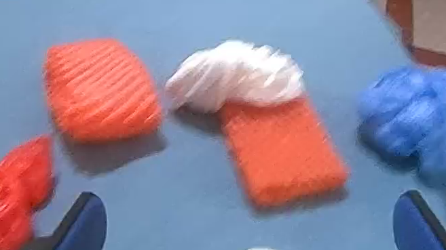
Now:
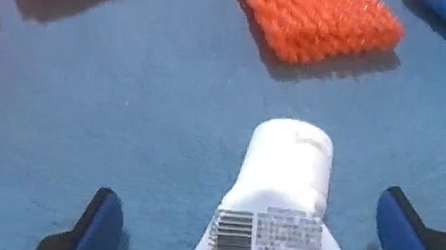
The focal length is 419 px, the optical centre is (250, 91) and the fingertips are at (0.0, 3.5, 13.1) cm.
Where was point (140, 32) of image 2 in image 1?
[160, 183]
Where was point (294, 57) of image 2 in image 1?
[268, 201]
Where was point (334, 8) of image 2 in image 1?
[298, 161]
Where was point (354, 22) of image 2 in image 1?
[312, 171]
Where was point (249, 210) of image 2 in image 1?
out of view
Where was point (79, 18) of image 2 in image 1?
[116, 173]
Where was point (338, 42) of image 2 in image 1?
[300, 187]
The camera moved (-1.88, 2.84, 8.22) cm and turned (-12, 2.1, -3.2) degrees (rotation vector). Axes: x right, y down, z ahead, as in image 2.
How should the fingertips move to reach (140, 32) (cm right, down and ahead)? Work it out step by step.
In image 1: (160, 183)
Lens distortion: too large to triangulate
Depth ≈ 18.2 cm
Right of the camera = (x - centre x) × depth / focal length = (140 - 250) × 18.2 / 419 = -4.8 cm
Down from the camera = (y - centre y) × depth / focal length = (32 - 91) × 18.2 / 419 = -2.6 cm
From the fingertips = (right, down, depth) - fingertips = (-4.8, -2.6, 18.2) - (0.0, 3.5, 13.1) = (-4.8, -6.1, 5.1) cm
Would the fingertips close on that exact spot? no
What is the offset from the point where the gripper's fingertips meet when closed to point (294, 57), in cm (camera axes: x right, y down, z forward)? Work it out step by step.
In image 1: (268, 201)
Lens distortion: too large to triangulate
Depth ≈ 17.1 cm
Right of the camera = (x - centre x) × depth / focal length = (294 - 250) × 17.1 / 419 = 1.8 cm
Down from the camera = (y - centre y) × depth / focal length = (57 - 91) × 17.1 / 419 = -1.4 cm
From the fingertips = (right, down, depth) - fingertips = (1.8, -1.4, 17.1) - (0.0, 3.5, 13.1) = (1.8, -4.9, 4.0) cm
Would the fingertips close on that exact spot? no
